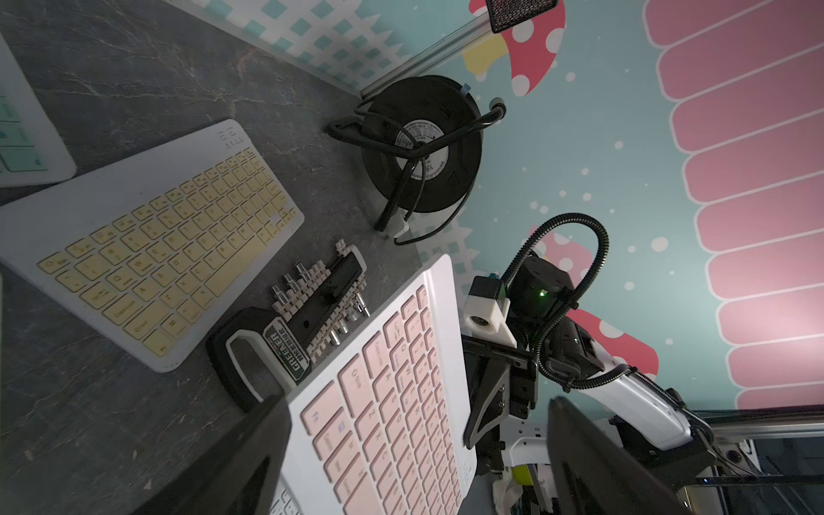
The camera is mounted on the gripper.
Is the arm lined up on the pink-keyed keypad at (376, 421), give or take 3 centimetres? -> Nope.
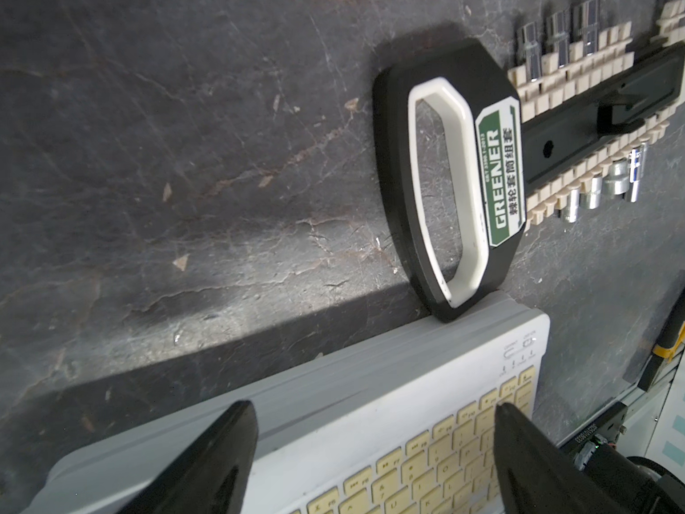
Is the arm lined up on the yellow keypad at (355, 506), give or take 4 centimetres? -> Nope.
